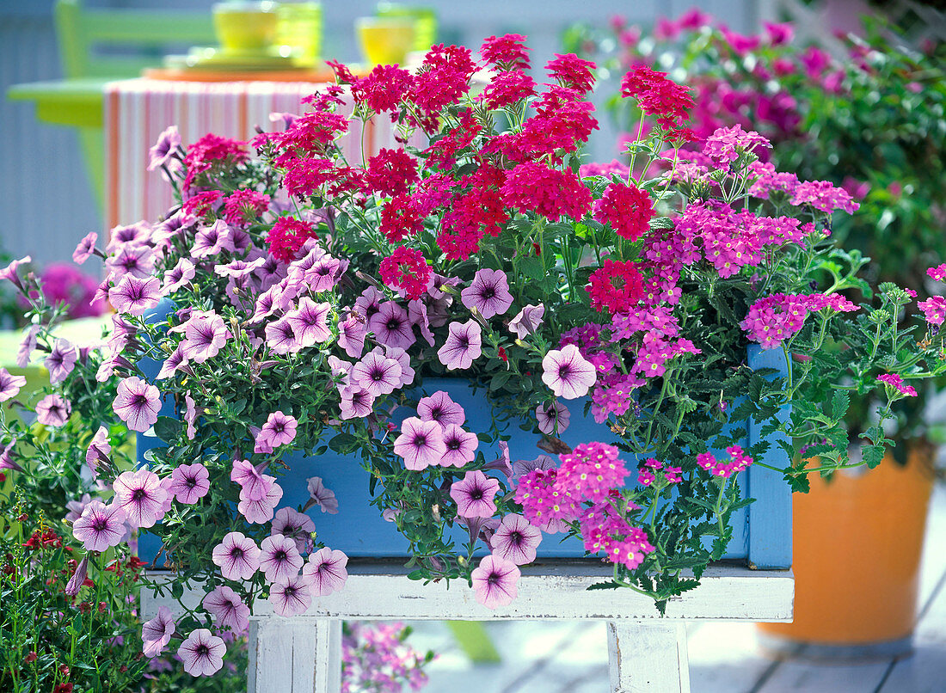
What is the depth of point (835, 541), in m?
4.471
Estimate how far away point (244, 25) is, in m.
4.704
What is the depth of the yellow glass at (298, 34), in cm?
530.2
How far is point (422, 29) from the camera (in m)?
5.000
